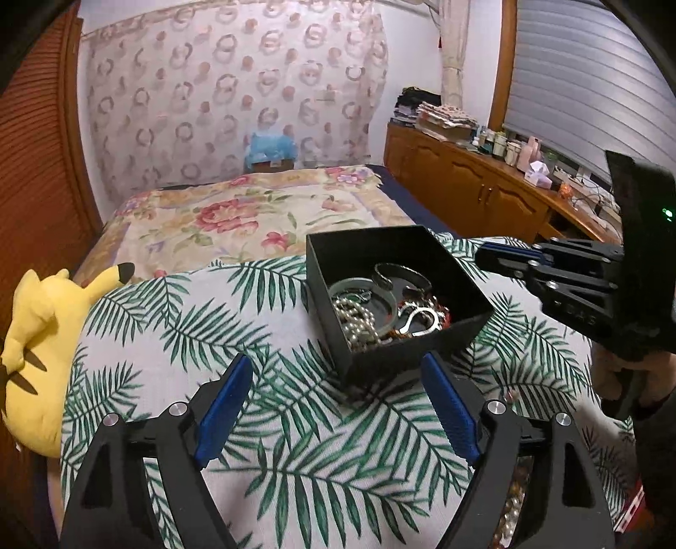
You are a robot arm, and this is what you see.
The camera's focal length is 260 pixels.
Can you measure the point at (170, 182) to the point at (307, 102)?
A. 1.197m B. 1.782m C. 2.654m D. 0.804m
A.
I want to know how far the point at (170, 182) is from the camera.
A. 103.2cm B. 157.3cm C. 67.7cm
B.
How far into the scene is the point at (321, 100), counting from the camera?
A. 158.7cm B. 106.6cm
A.
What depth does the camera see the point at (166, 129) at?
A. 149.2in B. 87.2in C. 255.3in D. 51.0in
D.
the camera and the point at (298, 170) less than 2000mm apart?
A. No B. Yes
B.
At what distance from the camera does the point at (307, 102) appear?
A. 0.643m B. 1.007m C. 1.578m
C.
